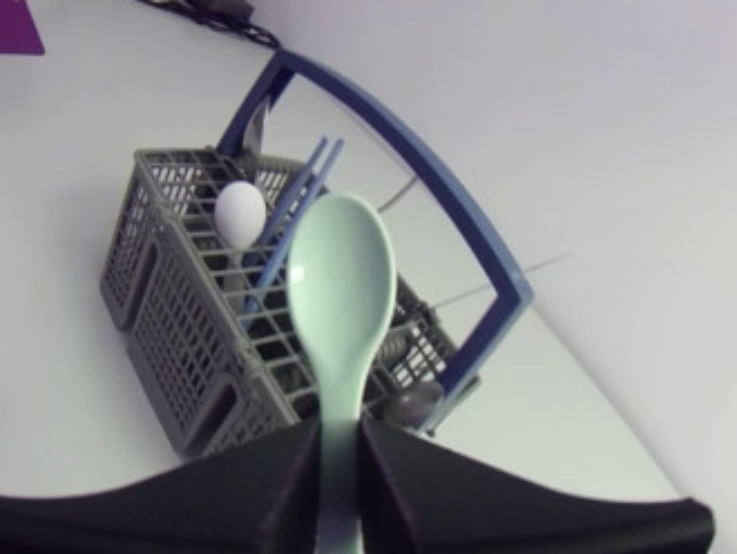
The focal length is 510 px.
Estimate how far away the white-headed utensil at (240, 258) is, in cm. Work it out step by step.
Physical size ≈ 6.3 cm
Opposite edges: (240, 182), (240, 304)
Size in the image = 304 − 182 = 122 px
Depth = focal length × physical size ÷ size in the image = 510 × 6.3 ÷ 122 = 26.3 cm
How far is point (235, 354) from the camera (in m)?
0.234
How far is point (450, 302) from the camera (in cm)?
61.6
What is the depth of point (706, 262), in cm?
58.4
